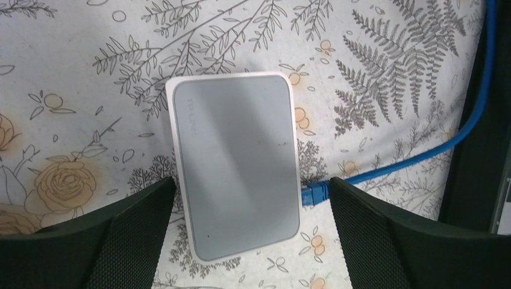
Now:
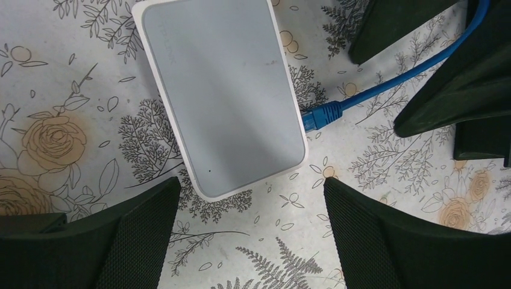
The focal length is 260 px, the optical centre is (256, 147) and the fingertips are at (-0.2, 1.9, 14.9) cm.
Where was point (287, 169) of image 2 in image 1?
[278, 242]
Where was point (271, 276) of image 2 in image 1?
out of view
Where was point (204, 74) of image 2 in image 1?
[220, 148]
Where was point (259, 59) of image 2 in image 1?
[273, 139]
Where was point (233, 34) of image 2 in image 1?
[253, 114]
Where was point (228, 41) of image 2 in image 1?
[247, 121]
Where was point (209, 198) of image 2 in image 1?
[202, 261]
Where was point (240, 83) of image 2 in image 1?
[251, 160]
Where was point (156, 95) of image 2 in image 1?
[170, 153]
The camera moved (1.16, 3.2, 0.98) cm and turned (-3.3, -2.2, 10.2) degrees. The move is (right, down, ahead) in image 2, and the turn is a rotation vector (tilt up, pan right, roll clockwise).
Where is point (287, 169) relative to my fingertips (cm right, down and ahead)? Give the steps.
Same point in image 1: (278, 242)
Lens distortion: small
With the camera's turn undone = (278, 242) rotated by (3.3, 2.2, -10.2) degrees = (303, 220)
Shift in y = 220 − 169 = 51 px
Pixels from centre = 220 − 147 = 73 px
Depth = (focal length × move down − pixels from centre × move ahead) ÷ shift = (260 × 3.2 − 73 × 0.98) ÷ 51 = (832 − 71.54) ÷ 51 = 760.46 ÷ 51 = 14.9 cm
Right of the camera = (x − centre x) × depth ÷ focal length = (287 − 256) × 14.9 ÷ 260 = 1.8 cm
Down from the camera = (y − centre y) × depth ÷ focal length = (169 − 147) × 14.9 ÷ 260 = 1.3 cm
From the fingertips = (right, down, depth) − fingertips = (1.8, 1.3, 14.9) − (-0.2, 1.9, 14.9) = (2.0, -0.6, 0.0) cm
Would closing now pinch that exact spot? yes
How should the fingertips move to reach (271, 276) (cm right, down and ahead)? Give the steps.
Same point in image 1: out of view, so can't triangulate
Depth ≈ 18.0 cm
Right of the camera = (x − centre x) × depth ÷ focal length = (271 − 256) × 18.0 ÷ 260 = 1.0 cm
Down from the camera = (y − centre y) × depth ÷ focal length = (276 − 147) × 18.0 ÷ 260 = 8.9 cm
From the fingertips = (right, down, depth) − fingertips = (1.0, 8.9, 18.0) − (-0.2, 1.9, 14.9) = (1.2, 7.0, 3.1) cm
Would closing now pinch that exact spot? no
